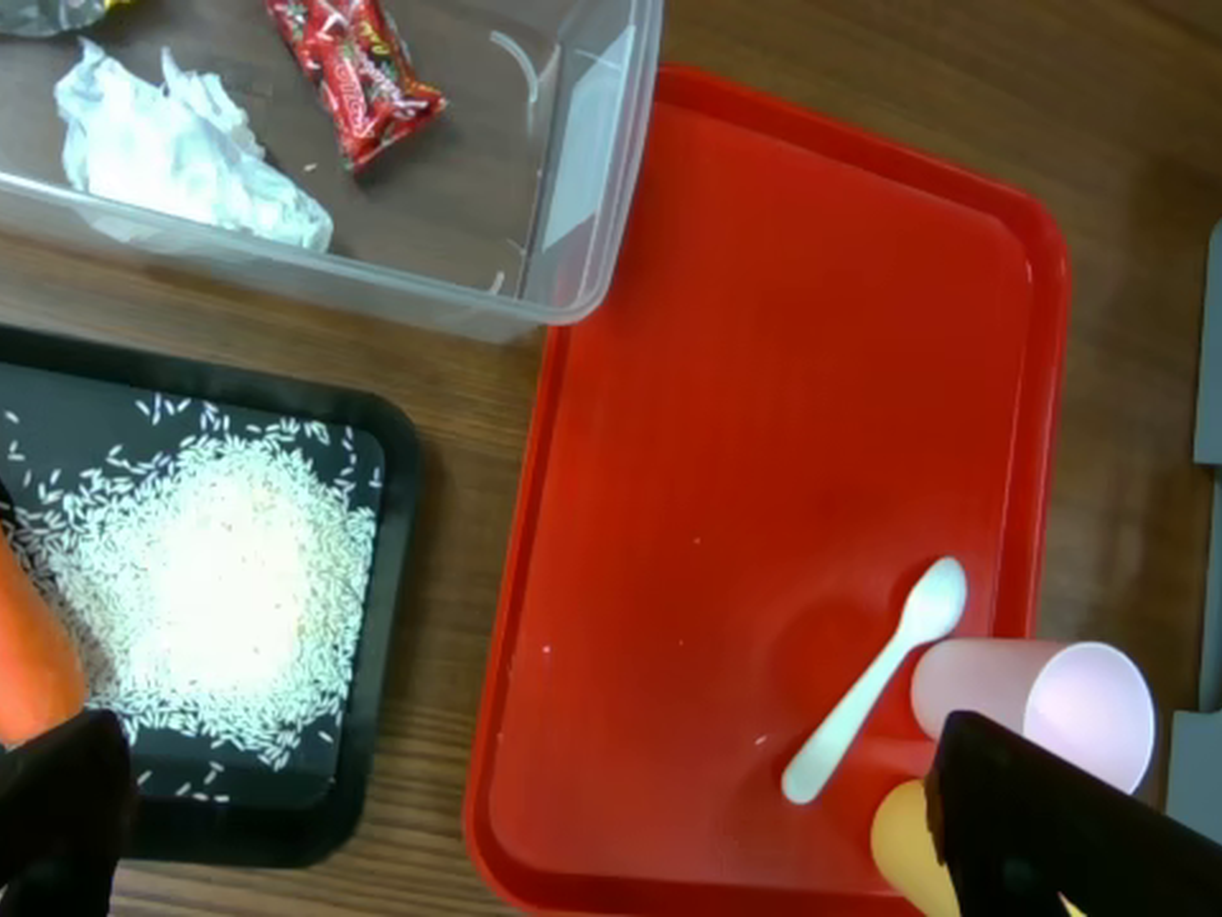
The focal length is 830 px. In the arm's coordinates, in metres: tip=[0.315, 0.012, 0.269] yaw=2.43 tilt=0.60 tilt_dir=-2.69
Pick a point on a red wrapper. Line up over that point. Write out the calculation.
Red wrapper: at (355, 72)
Spot straight below the gripper: (369, 593)
Offset right in the picture ≈ -0.015 m
Offset up in the picture ≈ 0.222 m
Picture right, in the arm's axes = (cos(yaw), sin(yaw)) = (cos(2.43), sin(2.43)) = (-0.757, 0.653)
Picture up, in the arm's axes = (-sin(yaw), cos(yaw)) = (-0.653, -0.757)
Move = offset right × picture right + offset up × picture up = -0.015 × (-0.757, 0.653) + 0.222 × (-0.653, -0.757) = (-0.134, -0.178) m
Goal = tip + move = (0.315, 0.012) + (-0.134, -0.178) = (0.181, -0.166) m
Length of the move = √((-0.134)² + (-0.178)²) = 0.223 m
Lined up already (within 0.02 m)? 0.223 ≥ 0.02, so no
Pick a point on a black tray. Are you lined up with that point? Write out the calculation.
Black tray: at (314, 796)
Spot straight below the gripper: (369, 593)
Offset right in the picture ≈ -0.020 m
Offset up in the picture ≈ -0.085 m
Picture right, in the arm's axes = (cos(yaw), sin(yaw)) = (cos(2.43), sin(2.43)) = (-0.757, 0.653)
Picture up, in the arm's axes = (-sin(yaw), cos(yaw)) = (-0.653, -0.757)
Move = offset right × picture right + offset up × picture up = -0.020 × (-0.757, 0.653) + (-0.085) × (-0.653, -0.757) = (0.071, 0.051) m
Goal = tip + move = (0.315, 0.012) + (0.071, 0.051) = (0.386, 0.063) m
Length of the move = √(0.071² + 0.051²) = 0.087 m
Lined up (within 0.02 m)? 0.087 ≥ 0.02, so no
